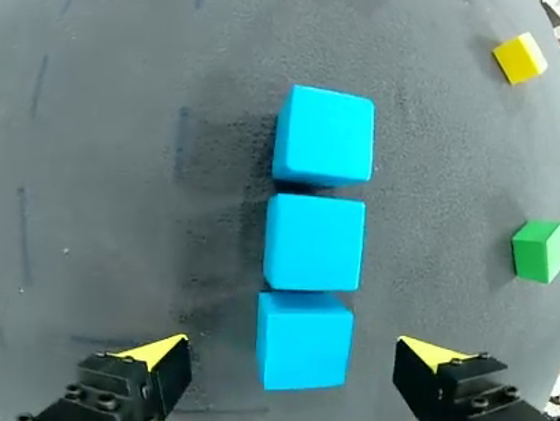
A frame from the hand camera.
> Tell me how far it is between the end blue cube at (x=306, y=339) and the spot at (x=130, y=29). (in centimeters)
15.9 cm
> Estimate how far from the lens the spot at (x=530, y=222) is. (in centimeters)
14.7 cm
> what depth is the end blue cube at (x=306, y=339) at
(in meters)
0.089 m
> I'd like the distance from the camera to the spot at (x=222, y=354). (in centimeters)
11.3 cm
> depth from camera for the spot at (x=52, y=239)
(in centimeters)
10.1 cm
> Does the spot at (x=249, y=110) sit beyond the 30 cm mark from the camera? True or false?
False
